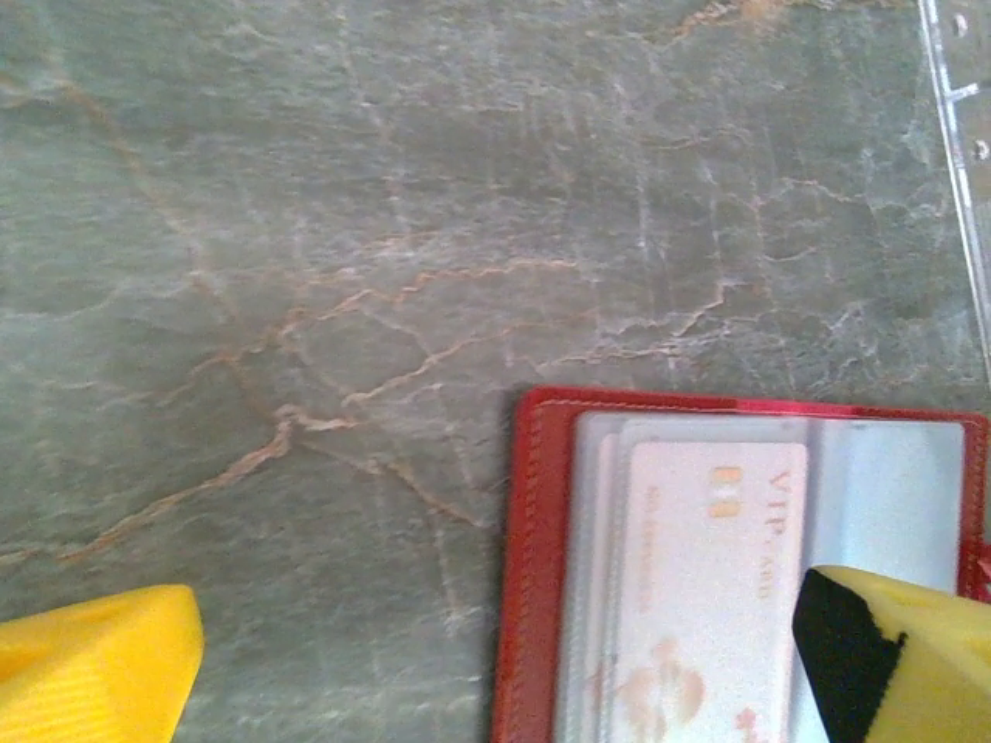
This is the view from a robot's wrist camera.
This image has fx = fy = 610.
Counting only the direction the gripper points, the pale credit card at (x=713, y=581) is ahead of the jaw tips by 3.9 cm.
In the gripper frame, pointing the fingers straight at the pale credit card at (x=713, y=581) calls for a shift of 5.1 cm right and 3.4 cm down.
